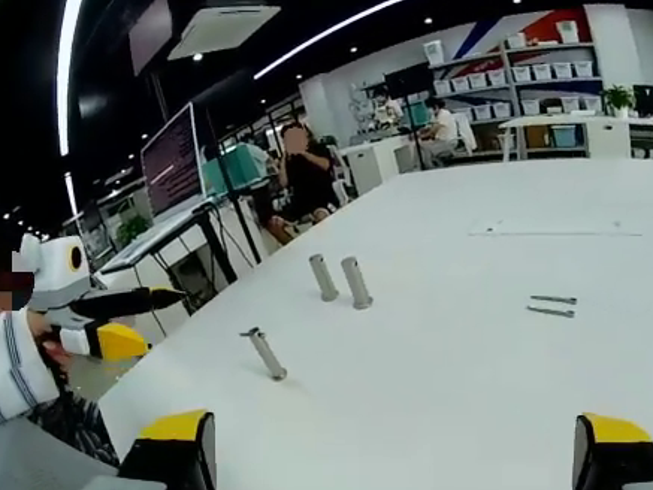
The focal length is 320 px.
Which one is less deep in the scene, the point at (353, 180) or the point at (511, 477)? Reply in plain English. That's the point at (511, 477).
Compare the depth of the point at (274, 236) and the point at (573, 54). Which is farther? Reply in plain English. The point at (573, 54) is further.
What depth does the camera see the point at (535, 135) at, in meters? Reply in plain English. It's roughly 3.79m from the lens.
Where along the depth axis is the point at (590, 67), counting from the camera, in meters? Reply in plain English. That's 2.79m.
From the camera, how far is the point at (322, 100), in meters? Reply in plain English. About 5.88m from the camera.
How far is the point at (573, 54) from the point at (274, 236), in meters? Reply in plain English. Around 4.83m.
